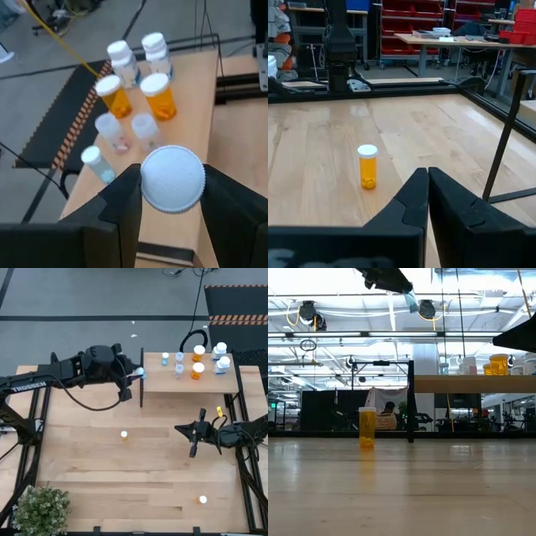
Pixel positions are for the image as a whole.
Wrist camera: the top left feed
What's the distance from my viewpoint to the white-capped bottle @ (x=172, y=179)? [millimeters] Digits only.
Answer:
90
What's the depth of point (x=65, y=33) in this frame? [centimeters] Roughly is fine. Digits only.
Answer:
385
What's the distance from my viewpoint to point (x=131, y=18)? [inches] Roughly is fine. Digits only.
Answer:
131
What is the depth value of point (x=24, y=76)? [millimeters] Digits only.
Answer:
3315
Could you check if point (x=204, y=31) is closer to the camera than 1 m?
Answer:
No.
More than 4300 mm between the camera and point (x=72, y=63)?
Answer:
No.
